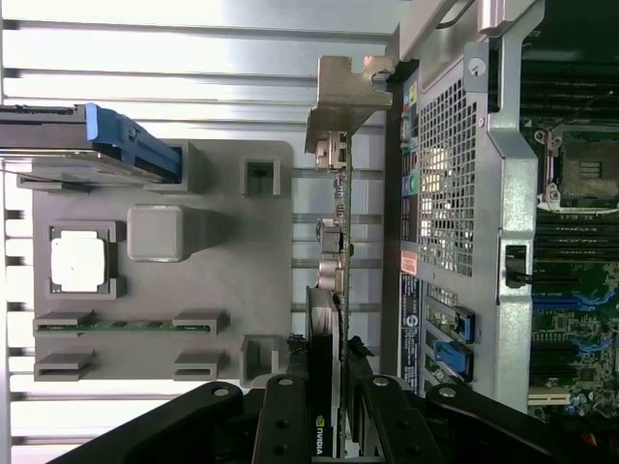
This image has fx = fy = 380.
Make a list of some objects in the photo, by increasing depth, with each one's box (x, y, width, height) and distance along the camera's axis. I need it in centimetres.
- gray plastic block: [128, 205, 90, 58]; 18.7 cm
- gray plastic block: [34, 351, 61, 30]; 30.1 cm
- gray plastic block: [144, 140, 65, 54]; 30.2 cm
- gray plastic block: [172, 351, 52, 30]; 30.9 cm
- gray plastic block: [172, 309, 57, 25]; 31.0 cm
- gray plastic block: [240, 335, 48, 53]; 32.5 cm
- gray plastic block: [33, 140, 261, 240]; 33.1 cm
- green motherboard: [531, 262, 88, 157]; 33.3 cm

